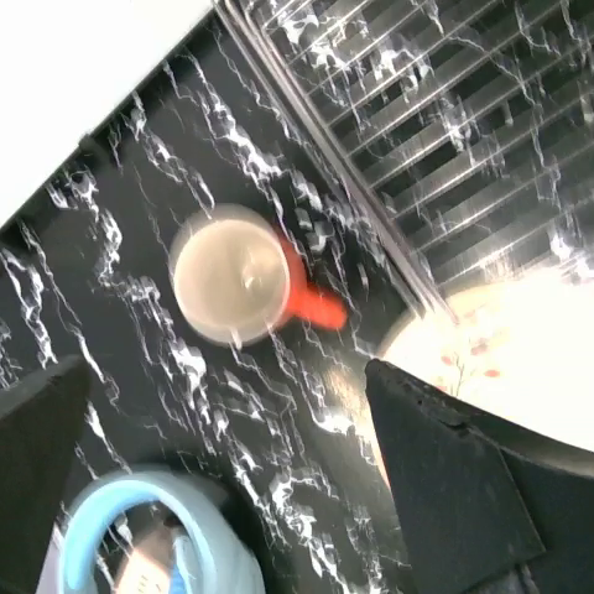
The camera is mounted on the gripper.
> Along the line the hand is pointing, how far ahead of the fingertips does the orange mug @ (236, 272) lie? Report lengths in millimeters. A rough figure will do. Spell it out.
one hundred seventy-one millimetres
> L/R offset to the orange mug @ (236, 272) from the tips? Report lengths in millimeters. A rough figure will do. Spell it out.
right by three millimetres
